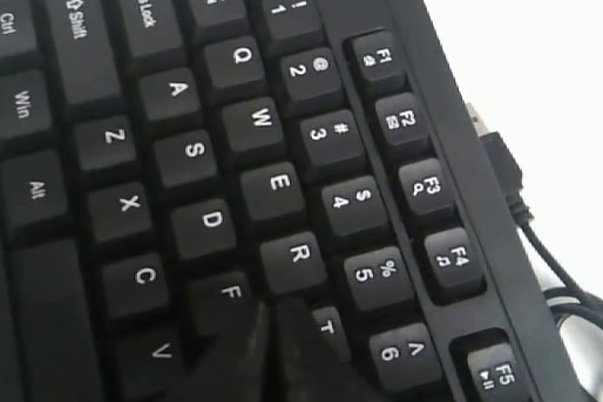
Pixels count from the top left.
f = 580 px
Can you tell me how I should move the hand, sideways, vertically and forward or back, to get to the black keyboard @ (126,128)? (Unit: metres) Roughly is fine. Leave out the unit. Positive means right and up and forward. [-0.04, 0.04, 0.05]
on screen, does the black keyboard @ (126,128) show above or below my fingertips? above
